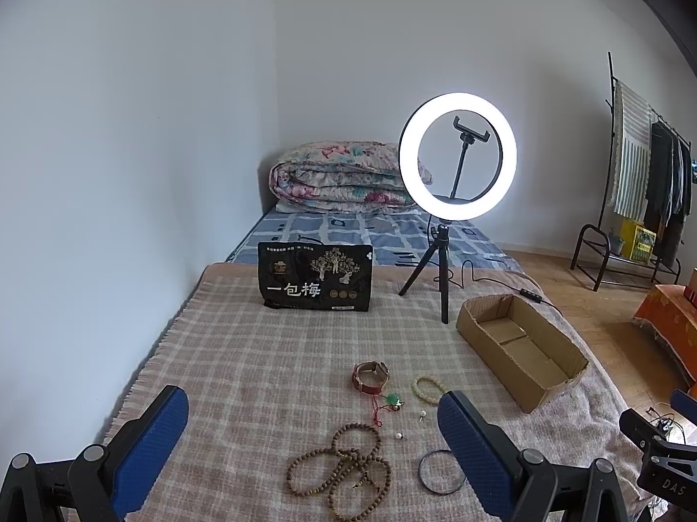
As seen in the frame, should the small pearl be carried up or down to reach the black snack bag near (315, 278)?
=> up
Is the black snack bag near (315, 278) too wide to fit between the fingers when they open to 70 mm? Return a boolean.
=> true
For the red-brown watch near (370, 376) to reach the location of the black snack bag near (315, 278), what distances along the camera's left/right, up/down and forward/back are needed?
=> left: 88 mm; up: 173 mm; forward: 141 mm
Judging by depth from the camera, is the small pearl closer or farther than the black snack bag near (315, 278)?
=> closer
